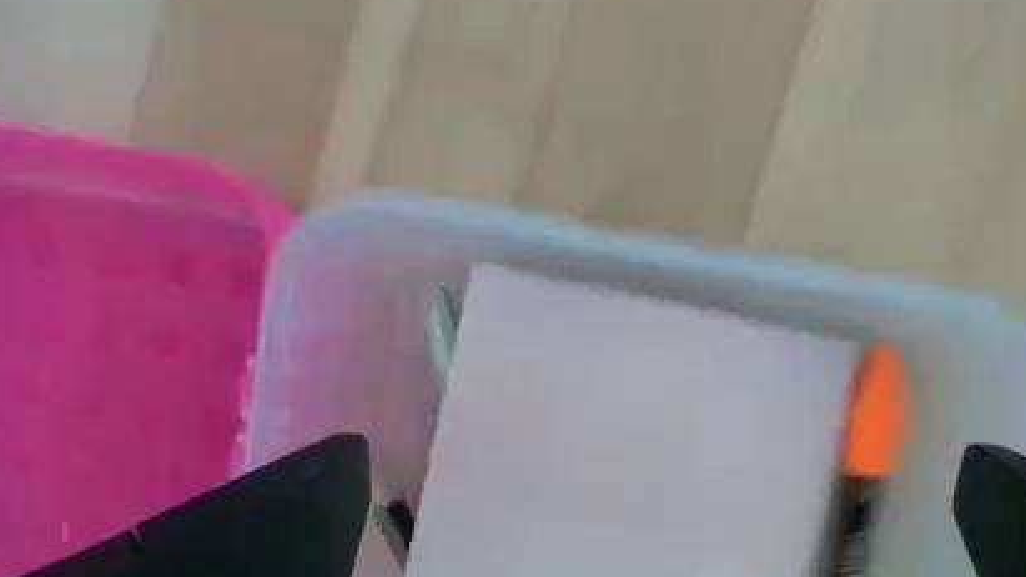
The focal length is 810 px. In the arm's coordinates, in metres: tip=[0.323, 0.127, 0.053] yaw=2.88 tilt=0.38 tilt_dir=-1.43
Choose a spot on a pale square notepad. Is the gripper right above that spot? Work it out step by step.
Pale square notepad: at (635, 483)
Going straight down, the gripper lands at: (683, 439)
Error right in the picture: about -0.009 m
Error up in the picture: about -0.009 m
Picture right, in the arm's axes = (cos(yaw), sin(yaw)) = (cos(2.88), sin(2.88)) = (-0.966, 0.259)
Picture up, in the arm's axes = (-sin(yaw), cos(yaw)) = (-0.259, -0.966)
Move = error right * picture right + error up * picture up = -0.009 * (-0.966, 0.259) + (-0.009) * (-0.259, -0.966) = (0.011, 0.006) m
Goal = tip + move = (0.323, 0.127) + (0.011, 0.006) = (0.334, 0.133) m
Length of the move = sqrt(0.011^2 + 0.006^2) = 0.013 m
Lined up (within 0.02 m)? 0.013 < 0.02, so yes
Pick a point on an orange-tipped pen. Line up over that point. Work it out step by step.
Orange-tipped pen: at (877, 413)
Going straight down, the gripper lands at: (683, 439)
Error right in the picture: about 0.037 m
Error up in the picture: about 0.005 m
Picture right, in the arm's axes = (cos(yaw), sin(yaw)) = (cos(2.88), sin(2.88)) = (-0.966, 0.259)
Picture up, in the arm's axes = (-sin(yaw), cos(yaw)) = (-0.259, -0.966)
Move = error right * picture right + error up * picture up = 0.037 * (-0.966, 0.259) + 0.005 * (-0.259, -0.966) = (-0.037, 0.005) m
Goal = tip + move = (0.323, 0.127) + (-0.037, 0.005) = (0.286, 0.132) m
Length of the move = sqrt((-0.037)^2 + 0.005^2) = 0.037 m
Lined up to begin with (within 0.02 m)? 0.037 >= 0.02, so no
